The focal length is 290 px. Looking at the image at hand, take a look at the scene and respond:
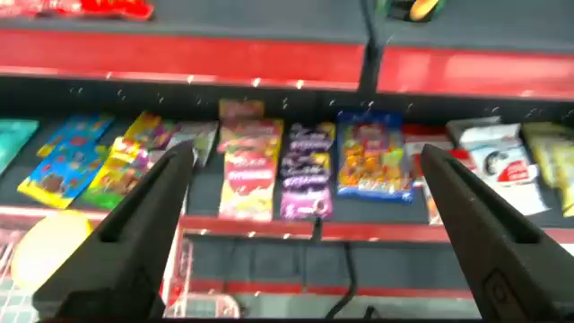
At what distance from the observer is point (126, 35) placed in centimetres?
26.8

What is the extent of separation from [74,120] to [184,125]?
26.6cm

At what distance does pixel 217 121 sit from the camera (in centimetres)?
76.5

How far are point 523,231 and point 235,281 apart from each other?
937 millimetres

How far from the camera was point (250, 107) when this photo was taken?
2.412 ft

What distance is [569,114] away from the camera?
2.485 ft

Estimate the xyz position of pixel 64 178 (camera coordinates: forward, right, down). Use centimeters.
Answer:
(62.5, -47.9, 2.6)

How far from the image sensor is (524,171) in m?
0.642

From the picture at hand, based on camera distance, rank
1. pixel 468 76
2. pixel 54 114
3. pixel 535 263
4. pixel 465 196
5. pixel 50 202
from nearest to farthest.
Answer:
1. pixel 535 263
2. pixel 465 196
3. pixel 468 76
4. pixel 50 202
5. pixel 54 114

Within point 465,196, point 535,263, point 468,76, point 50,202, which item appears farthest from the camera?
point 50,202

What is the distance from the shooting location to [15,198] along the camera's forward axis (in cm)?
62.0

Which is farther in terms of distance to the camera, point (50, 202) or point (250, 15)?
point (50, 202)

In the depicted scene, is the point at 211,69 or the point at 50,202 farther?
the point at 50,202

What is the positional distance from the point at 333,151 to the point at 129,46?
1.629ft

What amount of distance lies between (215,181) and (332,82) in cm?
43.7

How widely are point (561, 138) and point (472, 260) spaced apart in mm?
905

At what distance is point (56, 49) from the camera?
279 millimetres

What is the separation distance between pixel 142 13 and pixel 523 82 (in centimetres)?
36.8

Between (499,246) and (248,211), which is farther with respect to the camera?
(248,211)

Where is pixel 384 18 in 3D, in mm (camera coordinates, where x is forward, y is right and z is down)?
(292, 99, -150)

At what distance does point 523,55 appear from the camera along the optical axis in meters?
0.263

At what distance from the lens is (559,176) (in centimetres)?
67.1

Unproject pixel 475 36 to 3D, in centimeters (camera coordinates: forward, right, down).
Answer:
(27.2, 17.9, -12.3)
